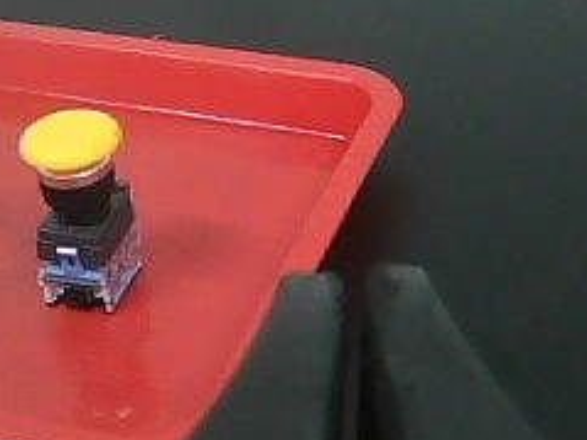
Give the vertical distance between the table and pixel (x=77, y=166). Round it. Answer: It's 7 cm up.
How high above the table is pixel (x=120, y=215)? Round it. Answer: It's 4 cm up.
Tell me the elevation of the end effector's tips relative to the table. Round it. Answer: I'd estimate 25 cm.
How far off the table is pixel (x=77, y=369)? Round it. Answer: Its height is 0 cm.
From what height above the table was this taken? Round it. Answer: It's 34 cm up.
